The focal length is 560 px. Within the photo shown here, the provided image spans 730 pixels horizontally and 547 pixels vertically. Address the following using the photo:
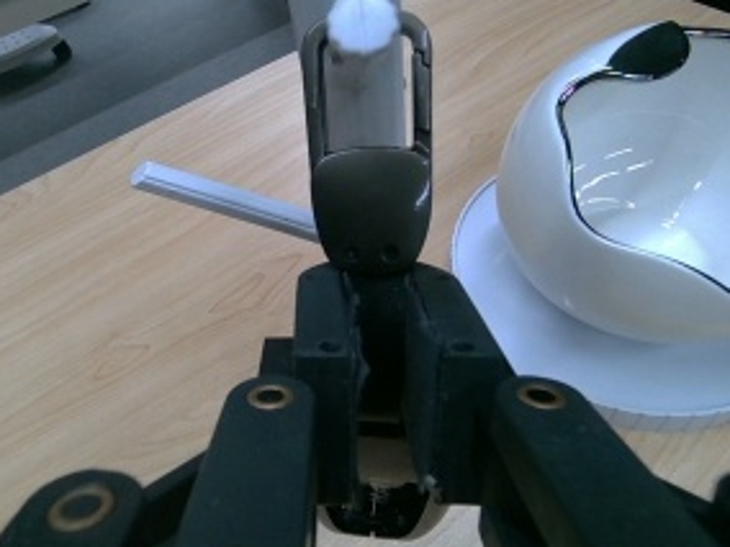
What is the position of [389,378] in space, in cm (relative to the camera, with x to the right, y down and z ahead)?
(0.4, 2.0, 10.8)

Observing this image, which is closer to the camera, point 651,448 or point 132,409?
point 651,448

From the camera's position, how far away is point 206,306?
0.995 ft

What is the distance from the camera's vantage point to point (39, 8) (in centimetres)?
118.7

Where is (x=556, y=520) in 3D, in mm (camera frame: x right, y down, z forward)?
(19, 25, 58)

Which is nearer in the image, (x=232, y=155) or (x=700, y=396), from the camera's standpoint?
(x=700, y=396)

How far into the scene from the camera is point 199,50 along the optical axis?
1629mm

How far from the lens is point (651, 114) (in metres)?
0.26

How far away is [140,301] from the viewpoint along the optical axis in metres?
0.31

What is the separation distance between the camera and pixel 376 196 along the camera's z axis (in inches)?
4.32

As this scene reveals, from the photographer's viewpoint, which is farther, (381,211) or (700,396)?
(700,396)

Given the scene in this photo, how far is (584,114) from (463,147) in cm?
12.5

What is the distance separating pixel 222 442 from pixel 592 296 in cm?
18.5

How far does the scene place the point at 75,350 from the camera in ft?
0.96

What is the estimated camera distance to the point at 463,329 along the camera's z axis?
3.43 inches

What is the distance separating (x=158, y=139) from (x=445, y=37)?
9.31 inches

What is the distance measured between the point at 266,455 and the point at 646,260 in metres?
0.17

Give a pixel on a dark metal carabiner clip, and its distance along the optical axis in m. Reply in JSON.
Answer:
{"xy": [368, 201], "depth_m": 0.110}

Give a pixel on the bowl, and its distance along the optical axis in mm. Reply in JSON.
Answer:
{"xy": [697, 188], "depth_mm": 275}
